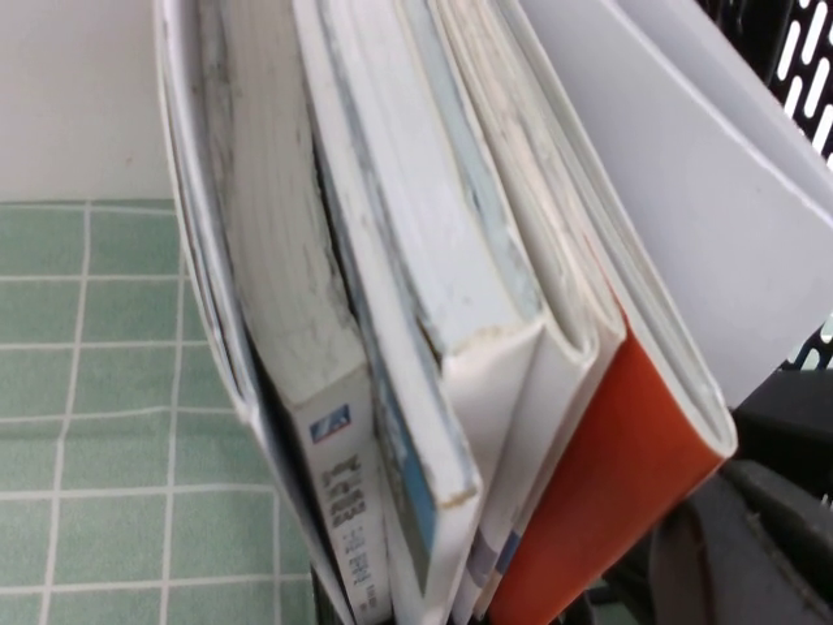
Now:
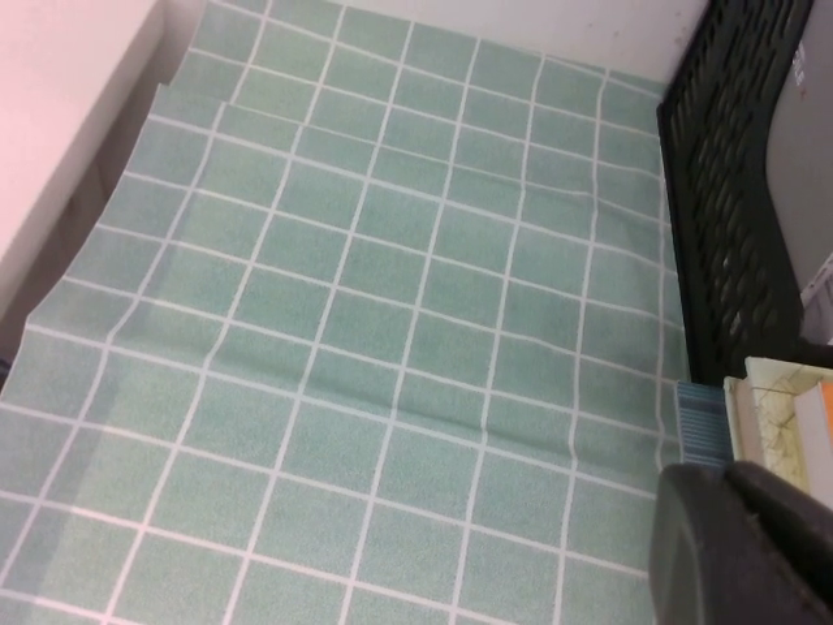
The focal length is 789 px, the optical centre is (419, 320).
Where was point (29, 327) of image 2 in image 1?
out of view
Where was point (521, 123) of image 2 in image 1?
[68, 314]
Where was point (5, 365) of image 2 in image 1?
out of view
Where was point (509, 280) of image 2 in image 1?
[52, 591]
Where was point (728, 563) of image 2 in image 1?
on the gripper
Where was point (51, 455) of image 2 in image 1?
out of view
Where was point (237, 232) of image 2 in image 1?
out of view
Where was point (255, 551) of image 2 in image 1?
out of view
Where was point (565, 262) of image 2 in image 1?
[134, 531]
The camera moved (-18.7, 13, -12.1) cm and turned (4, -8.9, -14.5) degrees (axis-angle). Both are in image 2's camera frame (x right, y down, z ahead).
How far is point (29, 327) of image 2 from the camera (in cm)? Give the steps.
Same point in image 1: out of view, so can't triangulate
Estimated depth ~ 39.9 cm
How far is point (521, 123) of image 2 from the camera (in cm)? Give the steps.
Same point in image 1: (68, 314)
Lens distortion: small
Corrected for the turn = (68, 314) rotated by (-4, 8.9, 14.5) degrees = (211, 299)
Disparity in x = 211 - 521 = -310 px
Pixels from centre = 211 - 419 = -208 px
Depth = (focal length * move right - pixels from centre * move ahead) / disparity = (789 * (-18.7) - (-208) * (-12.1)) / (-310) = (-14754.3 - 2516.8) / (-310) = -17271.1 / (-310) = 55.7 cm
